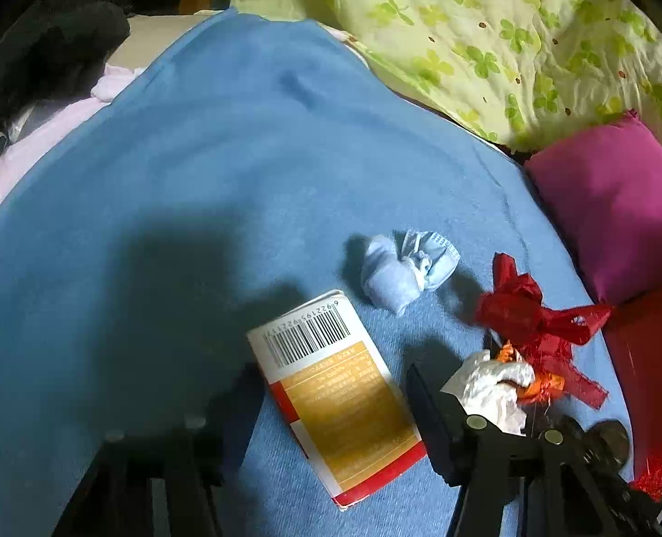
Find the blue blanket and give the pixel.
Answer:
(196, 188)

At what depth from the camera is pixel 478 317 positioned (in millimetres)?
163

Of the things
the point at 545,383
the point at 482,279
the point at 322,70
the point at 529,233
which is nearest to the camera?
the point at 545,383

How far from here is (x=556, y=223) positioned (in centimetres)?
37.3

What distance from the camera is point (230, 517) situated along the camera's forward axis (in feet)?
0.278

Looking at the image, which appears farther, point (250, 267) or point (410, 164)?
point (410, 164)

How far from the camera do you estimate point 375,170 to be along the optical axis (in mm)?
251

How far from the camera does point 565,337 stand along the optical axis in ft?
0.405

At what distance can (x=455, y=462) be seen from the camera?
5.8cm

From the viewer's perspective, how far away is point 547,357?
154 millimetres

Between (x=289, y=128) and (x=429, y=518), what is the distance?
1.094 ft

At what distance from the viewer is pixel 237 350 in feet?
0.439

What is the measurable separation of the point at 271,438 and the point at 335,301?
0.074m

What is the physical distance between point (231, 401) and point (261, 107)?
0.293 meters

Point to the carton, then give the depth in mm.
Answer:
[338,394], 92 mm

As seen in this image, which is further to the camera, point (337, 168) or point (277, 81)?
point (277, 81)

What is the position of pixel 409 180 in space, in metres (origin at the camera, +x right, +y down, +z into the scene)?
(0.076, -0.087, 0.258)

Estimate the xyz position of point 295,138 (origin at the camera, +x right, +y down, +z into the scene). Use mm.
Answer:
(-33, -125, 249)

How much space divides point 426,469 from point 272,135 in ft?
0.940
